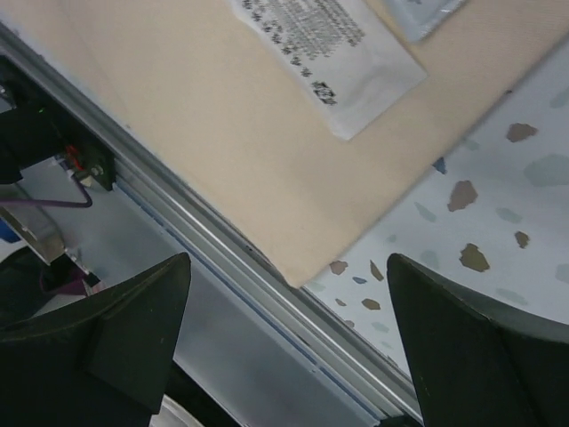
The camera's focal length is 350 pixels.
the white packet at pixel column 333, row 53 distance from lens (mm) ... 168
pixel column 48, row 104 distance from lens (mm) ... 399
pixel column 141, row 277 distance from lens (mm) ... 111
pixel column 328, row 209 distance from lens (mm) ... 235
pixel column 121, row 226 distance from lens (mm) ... 504
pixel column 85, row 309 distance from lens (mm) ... 85
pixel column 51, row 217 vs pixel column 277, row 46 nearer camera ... pixel column 277, row 46
